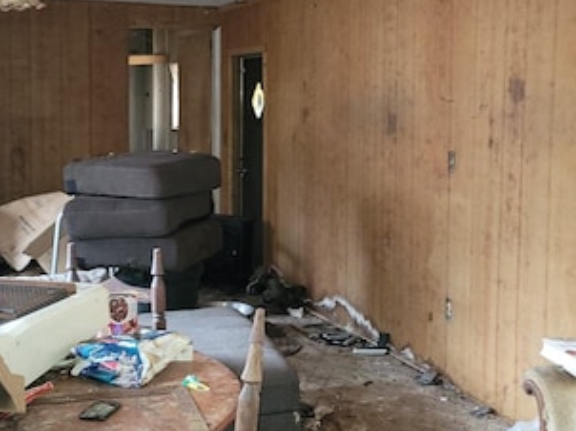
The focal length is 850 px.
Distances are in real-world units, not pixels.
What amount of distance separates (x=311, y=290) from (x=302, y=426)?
7.62 ft

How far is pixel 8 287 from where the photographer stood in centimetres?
252

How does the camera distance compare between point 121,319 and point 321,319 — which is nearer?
point 121,319

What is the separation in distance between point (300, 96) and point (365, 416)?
2.82 m

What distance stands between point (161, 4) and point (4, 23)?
4.50 ft

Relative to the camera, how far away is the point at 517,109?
12.7ft

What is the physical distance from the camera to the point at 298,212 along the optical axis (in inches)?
252

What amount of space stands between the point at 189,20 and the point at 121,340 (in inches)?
226

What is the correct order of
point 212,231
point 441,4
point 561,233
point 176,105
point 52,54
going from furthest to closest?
point 176,105
point 52,54
point 212,231
point 441,4
point 561,233

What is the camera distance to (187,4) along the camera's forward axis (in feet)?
24.8

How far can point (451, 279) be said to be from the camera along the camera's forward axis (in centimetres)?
448

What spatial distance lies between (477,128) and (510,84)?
329mm

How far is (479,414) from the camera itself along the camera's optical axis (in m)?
4.11

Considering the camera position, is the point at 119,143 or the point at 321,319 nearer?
the point at 321,319

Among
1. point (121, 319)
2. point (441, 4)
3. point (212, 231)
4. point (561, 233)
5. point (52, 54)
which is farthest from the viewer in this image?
point (52, 54)

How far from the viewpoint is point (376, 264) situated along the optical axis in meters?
5.27

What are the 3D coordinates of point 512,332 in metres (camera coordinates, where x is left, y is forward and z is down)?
(-1.05, 4.00, 0.55)

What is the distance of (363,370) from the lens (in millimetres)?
4755

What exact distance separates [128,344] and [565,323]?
2108 mm

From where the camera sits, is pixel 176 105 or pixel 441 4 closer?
pixel 441 4

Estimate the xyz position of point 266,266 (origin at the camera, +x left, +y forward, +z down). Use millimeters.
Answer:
(183, 6969, 415)

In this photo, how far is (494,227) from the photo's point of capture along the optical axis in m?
4.09

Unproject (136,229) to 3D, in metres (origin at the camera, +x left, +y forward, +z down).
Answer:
(0.87, 4.82, 0.08)
